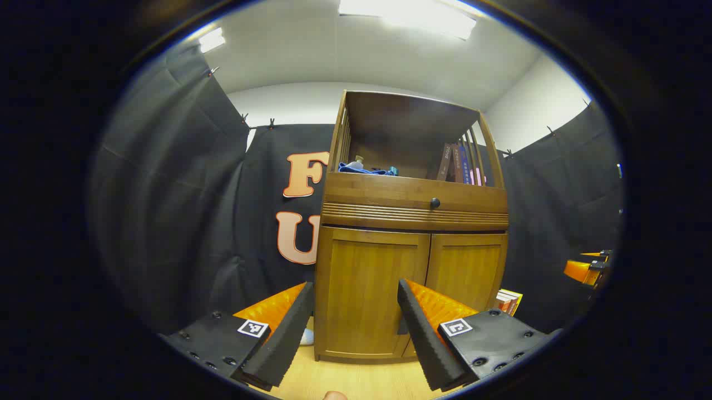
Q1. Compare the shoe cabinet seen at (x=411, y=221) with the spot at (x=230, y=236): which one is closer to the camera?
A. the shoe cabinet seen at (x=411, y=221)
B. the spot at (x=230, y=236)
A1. A. the shoe cabinet seen at (x=411, y=221)

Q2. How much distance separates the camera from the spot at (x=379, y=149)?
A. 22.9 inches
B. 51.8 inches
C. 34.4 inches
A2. C. 34.4 inches

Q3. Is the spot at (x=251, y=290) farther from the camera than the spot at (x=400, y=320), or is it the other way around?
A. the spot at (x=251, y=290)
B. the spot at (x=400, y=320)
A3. A. the spot at (x=251, y=290)

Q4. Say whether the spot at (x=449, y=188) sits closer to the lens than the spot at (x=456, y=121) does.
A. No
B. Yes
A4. B. Yes

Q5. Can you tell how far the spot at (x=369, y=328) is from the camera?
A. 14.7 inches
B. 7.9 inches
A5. A. 14.7 inches

